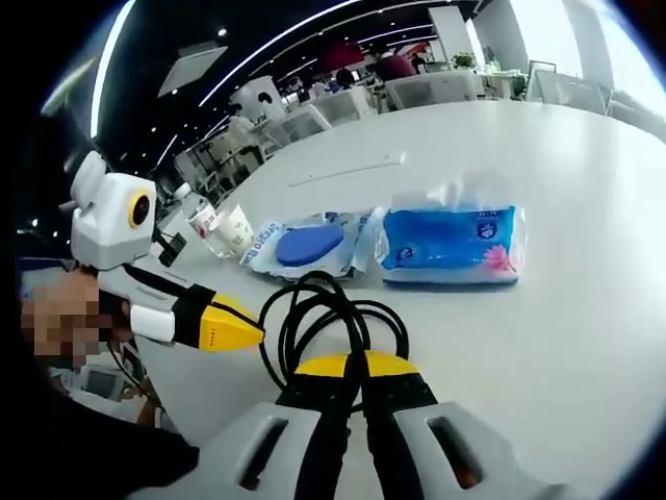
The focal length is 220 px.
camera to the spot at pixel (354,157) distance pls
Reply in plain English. From the viewpoint of this photo, the spot at pixel (354,157) is 54.0 cm away.
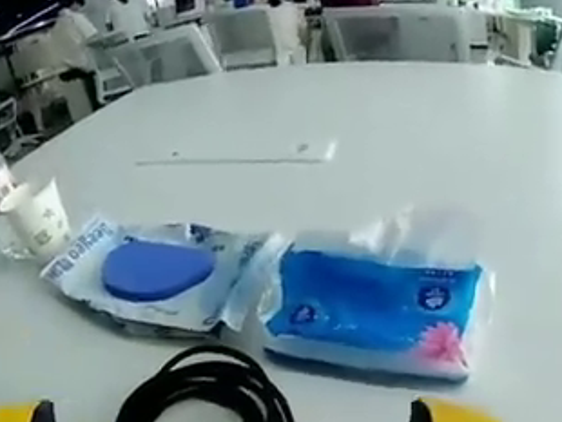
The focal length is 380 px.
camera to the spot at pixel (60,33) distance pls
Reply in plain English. From the viewpoint of this photo, the spot at pixel (60,33) is 323.8 cm away.
